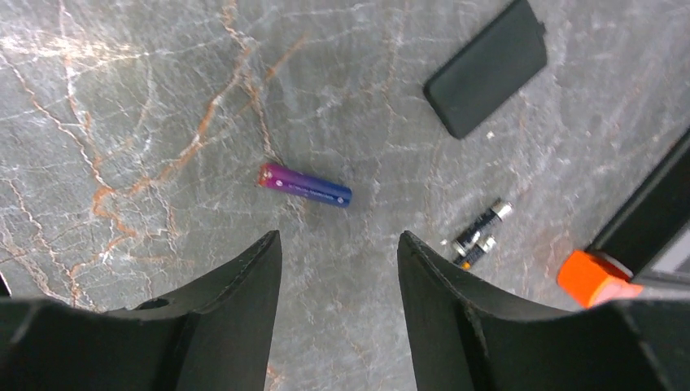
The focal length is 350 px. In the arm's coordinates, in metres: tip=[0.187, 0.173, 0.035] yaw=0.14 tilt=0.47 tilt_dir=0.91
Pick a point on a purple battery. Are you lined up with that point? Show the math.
Purple battery: pixel (279, 178)
Going straight down, the gripper lands at: (323, 206)
Gap right in the image: about -0.019 m
Gap up in the image: about 0.019 m
Image right, in the arm's axes = (cos(yaw), sin(yaw)) = (cos(0.14), sin(0.14)) = (0.990, 0.140)
Image up, in the arm's axes = (-sin(yaw), cos(yaw)) = (-0.140, 0.990)
Move = gap right * image right + gap up * image up = -0.019 * (0.990, 0.140) + 0.019 * (-0.140, 0.990) = (-0.021, 0.016) m
Target = tip + move = (0.187, 0.173) + (-0.021, 0.016) = (0.166, 0.189) m
Length of the move = sqrt((-0.021)^2 + 0.016^2) = 0.026 m
Lined up (within 0.02 m)? 0.026 >= 0.02, so no
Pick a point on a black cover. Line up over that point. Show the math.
Black cover: pixel (501, 57)
Going straight down, the gripper lands at: (323, 206)
Gap right in the image: about 0.085 m
Gap up in the image: about 0.062 m
Image right, in the arm's axes = (cos(yaw), sin(yaw)) = (cos(0.14), sin(0.14)) = (0.990, 0.140)
Image up, in the arm's axes = (-sin(yaw), cos(yaw)) = (-0.140, 0.990)
Move = gap right * image right + gap up * image up = 0.085 * (0.990, 0.140) + 0.062 * (-0.140, 0.990) = (0.075, 0.073) m
Target = tip + move = (0.187, 0.173) + (0.075, 0.073) = (0.262, 0.246) m
Length of the move = sqrt(0.075^2 + 0.073^2) = 0.105 m
Lined up already (within 0.02 m)? 0.105 >= 0.02, so no
